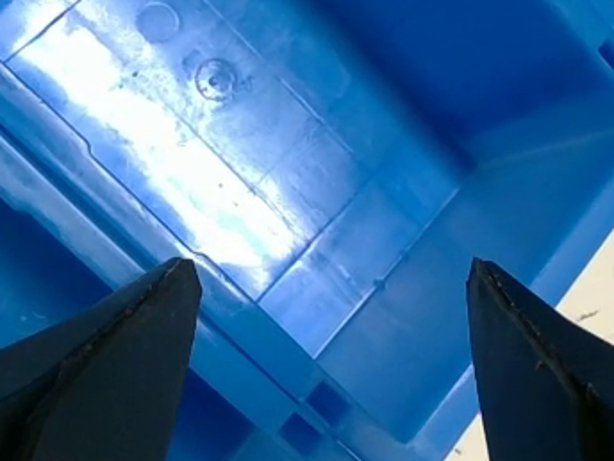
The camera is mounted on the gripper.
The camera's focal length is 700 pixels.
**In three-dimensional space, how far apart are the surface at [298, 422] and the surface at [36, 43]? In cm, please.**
About 18.3 cm.

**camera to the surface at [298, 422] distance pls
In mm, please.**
It's roughly 184 mm from the lens.

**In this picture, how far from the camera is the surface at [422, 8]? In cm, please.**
26.3 cm from the camera.

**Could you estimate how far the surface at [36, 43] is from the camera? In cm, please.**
It's roughly 27.4 cm from the lens.

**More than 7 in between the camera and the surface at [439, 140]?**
yes

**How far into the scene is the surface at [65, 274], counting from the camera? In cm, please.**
27.3 cm.

